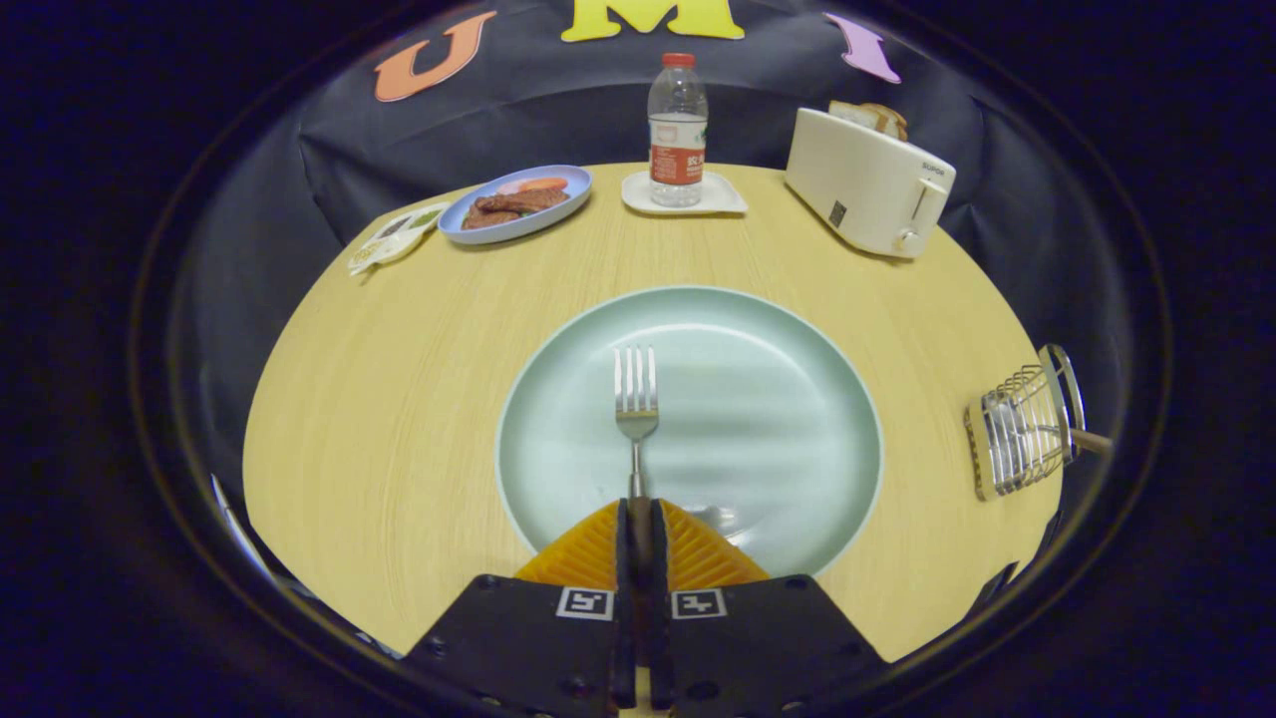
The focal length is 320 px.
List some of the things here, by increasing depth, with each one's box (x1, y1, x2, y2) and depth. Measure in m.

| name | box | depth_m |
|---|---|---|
| light green plate | [495, 286, 884, 575] | 0.164 |
| cooked meat | [462, 207, 520, 229] | 0.298 |
| cooked meat | [474, 188, 567, 212] | 0.300 |
| blue plate | [438, 165, 592, 244] | 0.349 |

